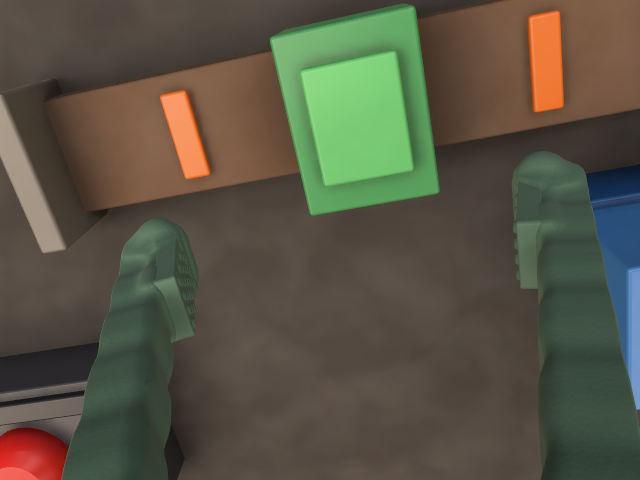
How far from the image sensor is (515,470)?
0.45m

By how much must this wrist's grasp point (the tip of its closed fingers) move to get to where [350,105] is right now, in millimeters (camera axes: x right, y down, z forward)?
(6, -56, 84)

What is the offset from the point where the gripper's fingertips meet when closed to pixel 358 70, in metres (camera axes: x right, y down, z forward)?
(0.009, -0.069, 0.077)

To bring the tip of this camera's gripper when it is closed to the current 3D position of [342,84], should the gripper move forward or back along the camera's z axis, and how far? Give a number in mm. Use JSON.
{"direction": "forward", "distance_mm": 80}

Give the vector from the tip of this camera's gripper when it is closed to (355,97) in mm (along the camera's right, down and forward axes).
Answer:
(8, -59, 82)

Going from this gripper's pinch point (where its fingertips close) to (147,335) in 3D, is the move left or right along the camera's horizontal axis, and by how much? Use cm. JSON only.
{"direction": "left", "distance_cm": 4.5}

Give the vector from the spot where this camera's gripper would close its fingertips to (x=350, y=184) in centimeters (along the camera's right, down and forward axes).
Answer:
(0.7, -2.2, 10.6)

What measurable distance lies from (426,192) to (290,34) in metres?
0.10

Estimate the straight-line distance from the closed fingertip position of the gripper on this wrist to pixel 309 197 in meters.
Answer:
0.11

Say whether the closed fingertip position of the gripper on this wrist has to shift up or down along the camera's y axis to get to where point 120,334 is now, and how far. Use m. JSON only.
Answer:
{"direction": "down", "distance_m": 0.026}

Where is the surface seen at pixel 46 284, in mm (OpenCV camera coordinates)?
(-195, 32, 404)

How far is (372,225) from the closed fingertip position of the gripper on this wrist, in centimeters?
19.9

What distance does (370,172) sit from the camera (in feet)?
0.88

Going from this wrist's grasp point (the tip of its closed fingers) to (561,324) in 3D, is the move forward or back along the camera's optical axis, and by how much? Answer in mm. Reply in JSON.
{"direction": "back", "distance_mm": 79}

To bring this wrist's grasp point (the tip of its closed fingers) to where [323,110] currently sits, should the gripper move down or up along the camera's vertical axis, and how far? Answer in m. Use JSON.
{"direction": "up", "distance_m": 0.054}

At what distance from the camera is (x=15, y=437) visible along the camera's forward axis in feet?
1.26

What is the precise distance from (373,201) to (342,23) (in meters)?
0.08

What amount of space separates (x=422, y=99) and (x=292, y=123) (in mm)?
61

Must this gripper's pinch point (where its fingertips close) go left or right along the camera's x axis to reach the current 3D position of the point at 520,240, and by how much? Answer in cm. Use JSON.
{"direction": "right", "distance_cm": 3.8}

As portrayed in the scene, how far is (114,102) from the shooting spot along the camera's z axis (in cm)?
32.2
